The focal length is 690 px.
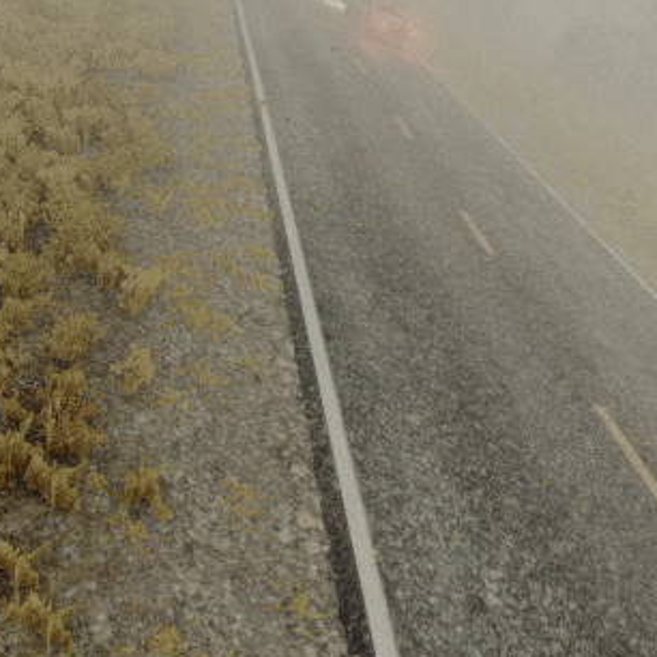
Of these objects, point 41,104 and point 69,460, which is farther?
point 41,104

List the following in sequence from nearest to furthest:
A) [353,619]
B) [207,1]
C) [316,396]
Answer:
[353,619] → [316,396] → [207,1]

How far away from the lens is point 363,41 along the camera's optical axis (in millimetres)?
23550

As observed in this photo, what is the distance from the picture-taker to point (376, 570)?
602 centimetres

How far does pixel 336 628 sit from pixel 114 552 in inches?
68.2

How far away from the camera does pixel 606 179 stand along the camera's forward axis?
66.9 feet

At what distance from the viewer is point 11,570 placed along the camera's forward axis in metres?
4.82

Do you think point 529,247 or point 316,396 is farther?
point 529,247

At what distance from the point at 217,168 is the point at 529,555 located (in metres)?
7.37

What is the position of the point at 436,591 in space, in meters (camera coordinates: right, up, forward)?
(0.80, -2.01, 6.08)

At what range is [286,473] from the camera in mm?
6609

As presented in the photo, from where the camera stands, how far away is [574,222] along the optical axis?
15.3m

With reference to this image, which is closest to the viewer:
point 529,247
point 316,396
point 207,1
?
point 316,396

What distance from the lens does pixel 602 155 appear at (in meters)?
22.0

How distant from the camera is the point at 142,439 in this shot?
245 inches

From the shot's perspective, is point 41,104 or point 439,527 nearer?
point 439,527

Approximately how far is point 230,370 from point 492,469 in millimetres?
2802

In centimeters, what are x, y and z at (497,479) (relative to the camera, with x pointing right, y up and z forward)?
(159, -140, 738)

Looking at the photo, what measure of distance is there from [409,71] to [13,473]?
1994 cm

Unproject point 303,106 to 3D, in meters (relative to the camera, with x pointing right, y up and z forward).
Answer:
(-0.58, 5.08, 15.03)

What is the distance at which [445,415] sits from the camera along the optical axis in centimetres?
790

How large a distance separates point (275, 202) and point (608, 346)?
5.31 meters

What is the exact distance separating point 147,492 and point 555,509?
397 cm
